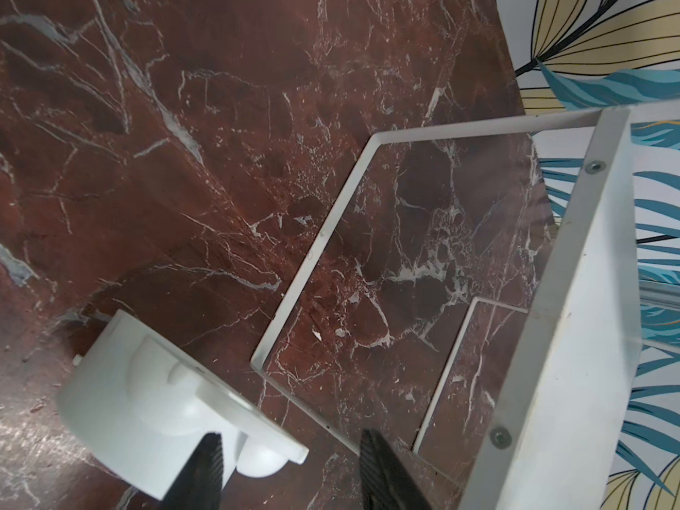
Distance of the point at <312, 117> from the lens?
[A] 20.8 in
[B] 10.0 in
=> [B]
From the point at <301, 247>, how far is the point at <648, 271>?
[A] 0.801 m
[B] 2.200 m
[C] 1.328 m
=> [A]
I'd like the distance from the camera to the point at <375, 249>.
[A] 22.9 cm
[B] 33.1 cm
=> [B]
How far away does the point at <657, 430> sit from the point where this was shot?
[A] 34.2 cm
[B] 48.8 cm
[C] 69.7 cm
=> [C]
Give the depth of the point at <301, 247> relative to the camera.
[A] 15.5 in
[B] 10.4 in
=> [B]
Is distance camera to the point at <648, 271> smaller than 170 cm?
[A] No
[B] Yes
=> [B]
